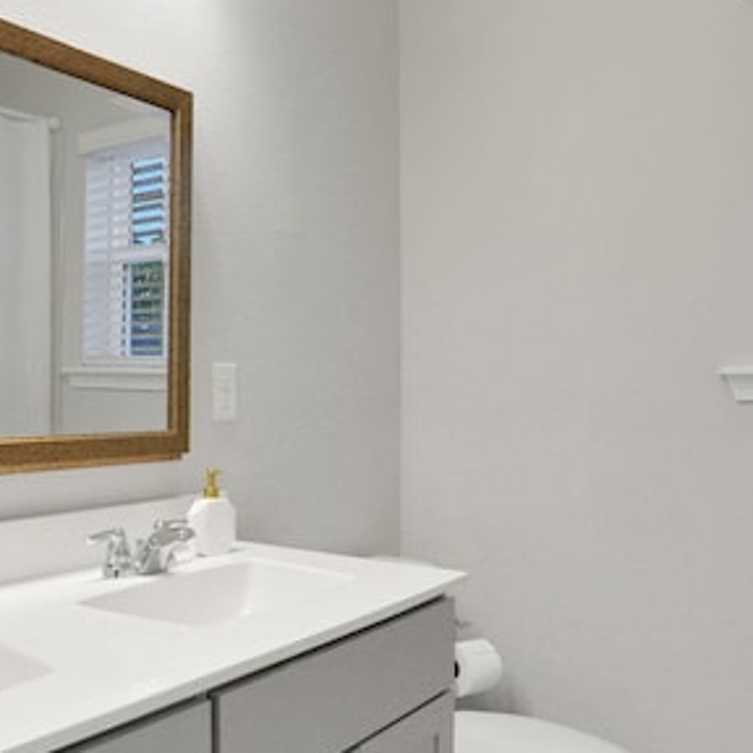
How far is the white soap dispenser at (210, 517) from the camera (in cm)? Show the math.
Edges: (206, 469), (224, 554)
Physical size: about 16.2 cm
Size in the image = sqrt((224 - 206)^2 + (554 - 469)^2) = 87 px
Focal length: about 850 px
Distance from the camera = focal length * physical size / size in the image = 850 * 16.2 / 87 = 158.3 cm
